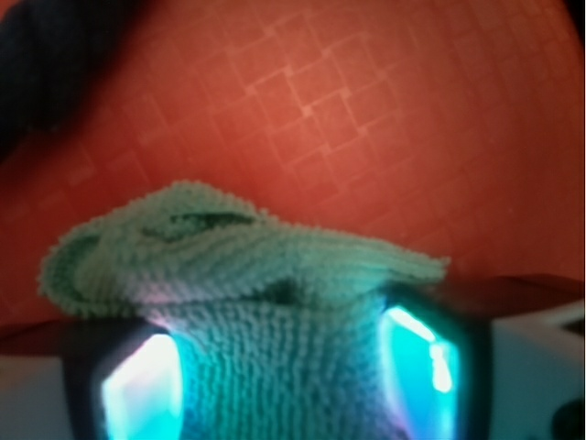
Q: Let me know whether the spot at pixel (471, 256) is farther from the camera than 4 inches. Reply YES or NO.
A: NO
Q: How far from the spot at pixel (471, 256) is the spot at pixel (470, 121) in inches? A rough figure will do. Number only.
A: 1
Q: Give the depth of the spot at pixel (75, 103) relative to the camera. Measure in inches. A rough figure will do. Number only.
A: 2
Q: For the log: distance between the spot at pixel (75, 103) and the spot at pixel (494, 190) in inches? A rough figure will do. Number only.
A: 3
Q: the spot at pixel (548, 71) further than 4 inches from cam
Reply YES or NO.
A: NO
